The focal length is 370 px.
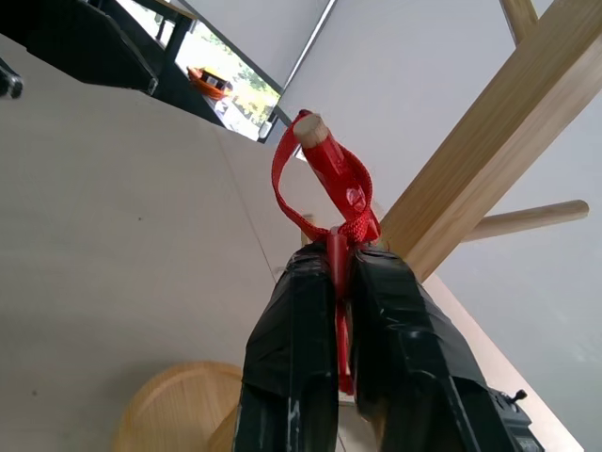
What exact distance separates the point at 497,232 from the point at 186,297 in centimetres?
23.4

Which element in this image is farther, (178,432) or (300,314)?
(178,432)

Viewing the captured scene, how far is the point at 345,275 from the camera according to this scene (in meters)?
0.08

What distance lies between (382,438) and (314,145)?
0.206ft

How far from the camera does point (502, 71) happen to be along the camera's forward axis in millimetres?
123

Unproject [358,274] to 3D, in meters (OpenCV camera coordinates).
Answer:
(0.013, 0.010, 0.077)

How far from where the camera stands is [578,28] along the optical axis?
0.11 m

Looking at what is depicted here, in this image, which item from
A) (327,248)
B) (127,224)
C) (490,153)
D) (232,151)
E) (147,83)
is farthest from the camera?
(232,151)

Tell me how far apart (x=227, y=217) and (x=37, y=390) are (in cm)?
25.4

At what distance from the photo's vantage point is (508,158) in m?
0.11

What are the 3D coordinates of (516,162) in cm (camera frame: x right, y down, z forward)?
(6.9, -2.0, 11.5)

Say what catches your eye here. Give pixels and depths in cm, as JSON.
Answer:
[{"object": "red keychain", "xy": [332, 179], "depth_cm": 9.1}]

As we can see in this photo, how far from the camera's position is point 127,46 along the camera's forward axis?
0.454ft

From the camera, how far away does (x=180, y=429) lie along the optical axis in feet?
0.67

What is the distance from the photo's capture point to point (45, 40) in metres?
0.14

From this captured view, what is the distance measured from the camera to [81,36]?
0.14 m

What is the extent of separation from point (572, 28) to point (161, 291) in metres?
0.28

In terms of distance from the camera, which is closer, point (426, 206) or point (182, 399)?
point (426, 206)
